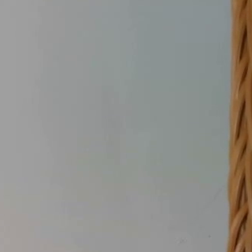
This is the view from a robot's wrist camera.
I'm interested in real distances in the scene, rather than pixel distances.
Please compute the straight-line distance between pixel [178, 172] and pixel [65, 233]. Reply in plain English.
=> About 3.3 in, straight-line.
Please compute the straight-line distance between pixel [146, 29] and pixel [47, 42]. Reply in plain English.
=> About 2.7 in, straight-line.
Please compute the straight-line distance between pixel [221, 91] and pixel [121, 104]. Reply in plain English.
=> About 3.0 in, straight-line.
